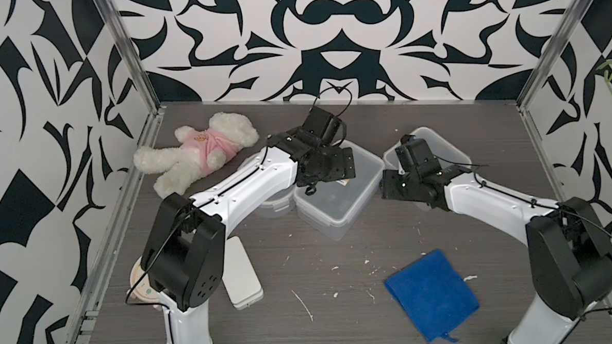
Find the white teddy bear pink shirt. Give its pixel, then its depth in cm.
(193, 152), 100.0 cm
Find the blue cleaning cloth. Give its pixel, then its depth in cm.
(434, 294), 85.1 cm
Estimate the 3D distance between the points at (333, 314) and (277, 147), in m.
0.42
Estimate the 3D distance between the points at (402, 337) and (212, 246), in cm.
52.7
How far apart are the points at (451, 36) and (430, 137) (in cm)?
29.8
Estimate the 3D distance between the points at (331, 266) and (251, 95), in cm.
60.6
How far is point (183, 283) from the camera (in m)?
0.48
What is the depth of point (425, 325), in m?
0.81
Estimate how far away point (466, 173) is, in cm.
68.1
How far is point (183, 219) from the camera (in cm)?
53.0
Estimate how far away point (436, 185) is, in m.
0.68
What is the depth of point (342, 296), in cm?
85.7
